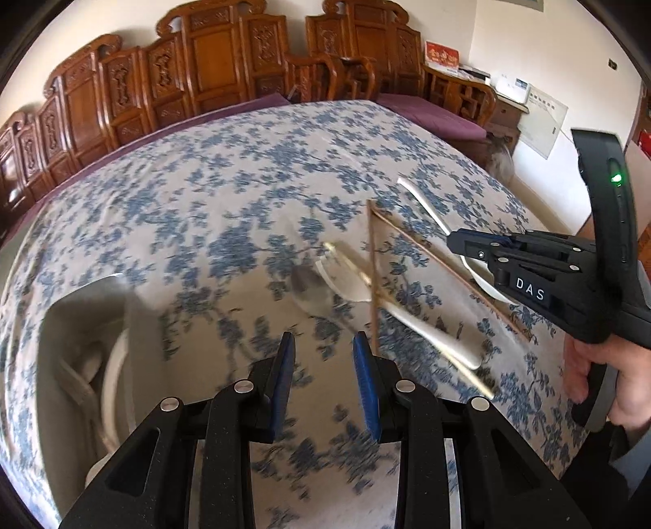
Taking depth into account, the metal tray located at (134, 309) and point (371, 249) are 8 inches apart.
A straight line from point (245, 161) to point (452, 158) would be 14 inches long.
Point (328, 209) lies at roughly 10 inches from the camera.
